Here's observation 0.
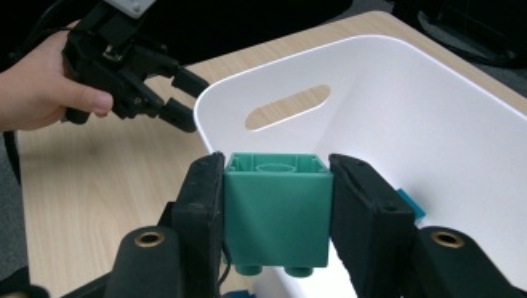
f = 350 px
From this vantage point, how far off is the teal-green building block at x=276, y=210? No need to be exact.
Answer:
Approximately 4 in.
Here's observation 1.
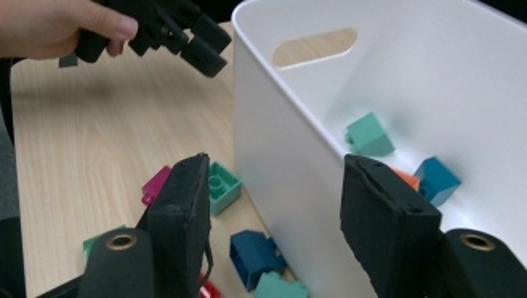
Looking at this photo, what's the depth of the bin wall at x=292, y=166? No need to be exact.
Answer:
Approximately 8 in.
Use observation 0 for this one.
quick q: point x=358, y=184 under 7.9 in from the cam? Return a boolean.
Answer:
True
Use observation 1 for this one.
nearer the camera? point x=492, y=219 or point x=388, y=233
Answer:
Point x=388, y=233.
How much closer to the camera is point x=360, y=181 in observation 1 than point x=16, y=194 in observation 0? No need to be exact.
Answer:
39 in.
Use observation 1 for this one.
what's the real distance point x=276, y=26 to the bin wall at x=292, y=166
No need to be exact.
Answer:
Approximately 5 in.
